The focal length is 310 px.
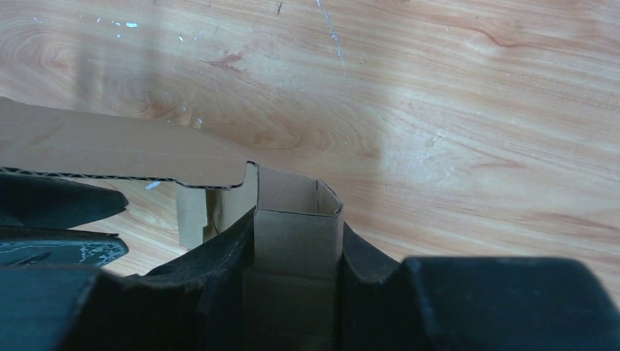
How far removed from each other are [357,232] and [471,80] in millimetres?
114

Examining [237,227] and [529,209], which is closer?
[237,227]

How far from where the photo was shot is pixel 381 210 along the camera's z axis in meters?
0.20

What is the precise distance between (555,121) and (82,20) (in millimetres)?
309

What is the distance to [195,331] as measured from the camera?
61 mm

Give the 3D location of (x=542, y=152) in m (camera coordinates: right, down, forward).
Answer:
(0.134, -0.012, 0.176)

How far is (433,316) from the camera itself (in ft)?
0.10

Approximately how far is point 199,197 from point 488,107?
19.2cm

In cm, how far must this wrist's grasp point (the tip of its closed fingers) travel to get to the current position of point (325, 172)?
6.3

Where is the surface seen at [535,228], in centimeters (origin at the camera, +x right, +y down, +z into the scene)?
(13.7, 3.3, 18.6)

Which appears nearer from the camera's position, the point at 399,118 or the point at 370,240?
the point at 399,118

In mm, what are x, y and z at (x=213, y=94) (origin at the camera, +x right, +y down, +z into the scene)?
(-63, -53, 211)

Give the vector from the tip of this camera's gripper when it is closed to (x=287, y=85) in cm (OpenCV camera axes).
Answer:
(-0.6, -7.4, 4.9)

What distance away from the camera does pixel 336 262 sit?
0.08 meters

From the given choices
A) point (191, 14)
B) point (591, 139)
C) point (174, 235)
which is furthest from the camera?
point (174, 235)

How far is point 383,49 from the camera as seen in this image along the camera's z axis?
18.2 centimetres

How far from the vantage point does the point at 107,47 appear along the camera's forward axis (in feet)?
0.72

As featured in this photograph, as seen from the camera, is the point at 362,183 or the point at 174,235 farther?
the point at 174,235

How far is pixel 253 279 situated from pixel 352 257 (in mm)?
34

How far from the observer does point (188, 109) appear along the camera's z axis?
217mm

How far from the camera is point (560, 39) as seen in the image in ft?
0.53

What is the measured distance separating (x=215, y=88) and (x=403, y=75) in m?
0.12

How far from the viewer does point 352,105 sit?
0.19 metres

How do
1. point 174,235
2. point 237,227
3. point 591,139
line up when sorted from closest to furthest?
point 237,227
point 591,139
point 174,235

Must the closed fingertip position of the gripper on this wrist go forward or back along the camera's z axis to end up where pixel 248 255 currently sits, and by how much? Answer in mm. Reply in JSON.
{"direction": "back", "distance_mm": 48}

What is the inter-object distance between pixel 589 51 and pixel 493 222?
0.337ft

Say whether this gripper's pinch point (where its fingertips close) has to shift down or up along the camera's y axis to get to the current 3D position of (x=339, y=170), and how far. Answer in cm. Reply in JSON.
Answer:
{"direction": "up", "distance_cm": 2.0}
